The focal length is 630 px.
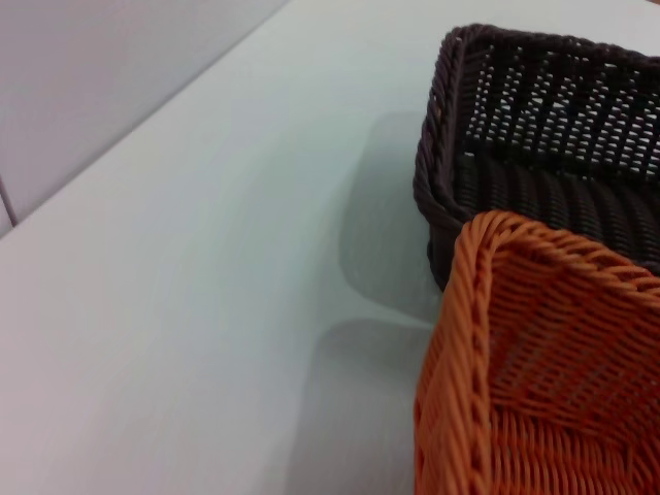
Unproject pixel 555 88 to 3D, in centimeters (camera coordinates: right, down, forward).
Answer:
(17.1, -11.9, 46.7)

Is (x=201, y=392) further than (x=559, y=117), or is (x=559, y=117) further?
(x=559, y=117)

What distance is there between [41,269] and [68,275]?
0.02m

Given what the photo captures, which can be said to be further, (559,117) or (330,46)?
(330,46)

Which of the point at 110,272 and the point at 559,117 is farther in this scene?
the point at 559,117

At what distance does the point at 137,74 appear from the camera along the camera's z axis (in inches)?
18.23

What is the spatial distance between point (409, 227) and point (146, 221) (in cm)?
17.6

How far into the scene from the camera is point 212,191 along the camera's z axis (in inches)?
17.12

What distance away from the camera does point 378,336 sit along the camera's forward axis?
37.3cm

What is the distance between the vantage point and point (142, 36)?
1.466 ft

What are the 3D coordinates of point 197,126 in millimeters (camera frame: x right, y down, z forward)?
(-95, -94, 477)

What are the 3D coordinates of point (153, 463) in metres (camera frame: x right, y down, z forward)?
(-0.083, 0.105, 0.310)

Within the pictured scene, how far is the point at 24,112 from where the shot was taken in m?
0.38

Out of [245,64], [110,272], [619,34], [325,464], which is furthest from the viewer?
[619,34]

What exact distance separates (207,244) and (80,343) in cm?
9.8

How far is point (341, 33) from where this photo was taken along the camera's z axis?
1.924 ft

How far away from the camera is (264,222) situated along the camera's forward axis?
0.42 metres

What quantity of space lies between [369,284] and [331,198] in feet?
0.26

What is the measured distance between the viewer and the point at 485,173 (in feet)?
1.56

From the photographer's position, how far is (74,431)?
31.6 centimetres

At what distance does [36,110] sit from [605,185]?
15.85 inches

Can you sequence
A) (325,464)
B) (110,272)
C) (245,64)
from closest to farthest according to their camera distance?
(325,464), (110,272), (245,64)

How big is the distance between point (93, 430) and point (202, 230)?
0.471ft
